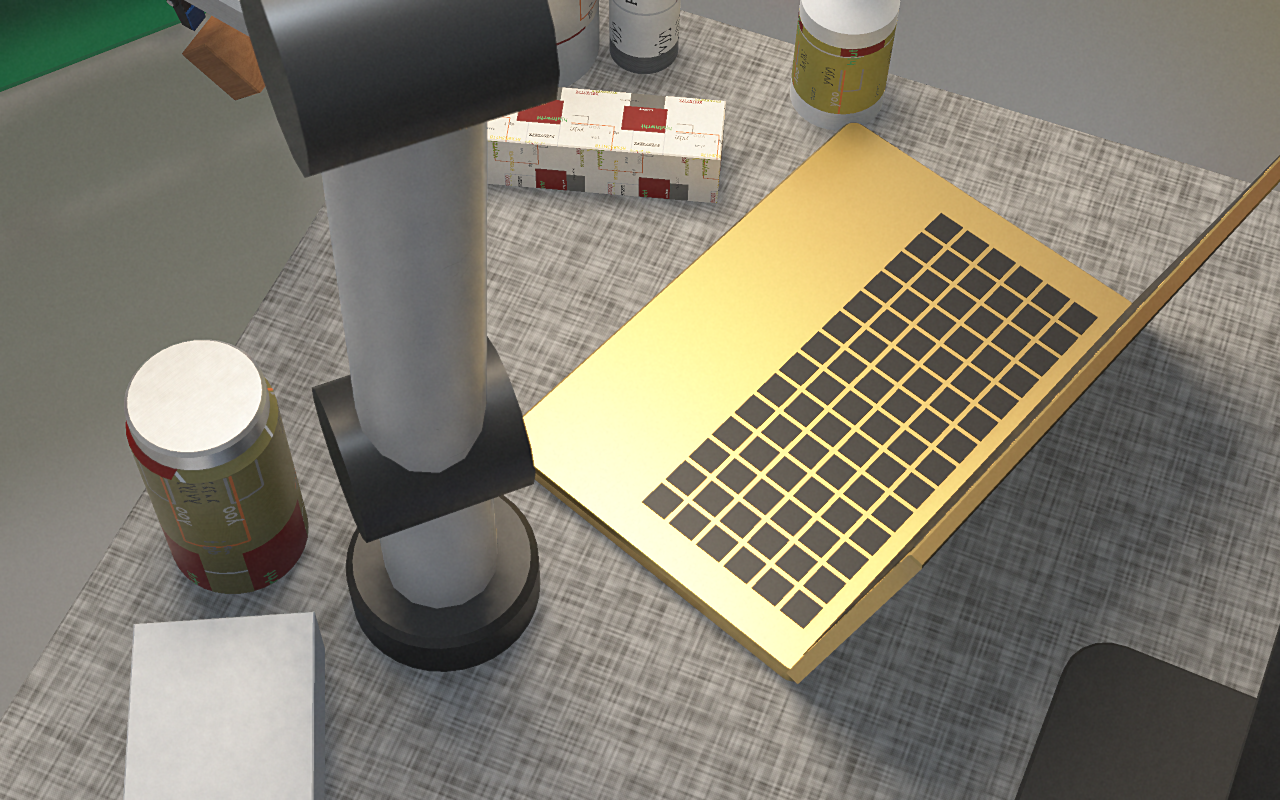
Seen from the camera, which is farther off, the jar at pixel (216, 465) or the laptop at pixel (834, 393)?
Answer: The laptop.
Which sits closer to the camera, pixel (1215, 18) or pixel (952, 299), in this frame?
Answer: Pixel (952, 299).
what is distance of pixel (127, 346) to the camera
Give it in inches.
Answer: 80.5 in.
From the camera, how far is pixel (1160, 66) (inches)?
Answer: 89.6 in.
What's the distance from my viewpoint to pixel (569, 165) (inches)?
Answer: 45.3 in.
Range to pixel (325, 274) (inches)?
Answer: 44.7 in.
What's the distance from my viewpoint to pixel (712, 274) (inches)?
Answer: 44.3 in.
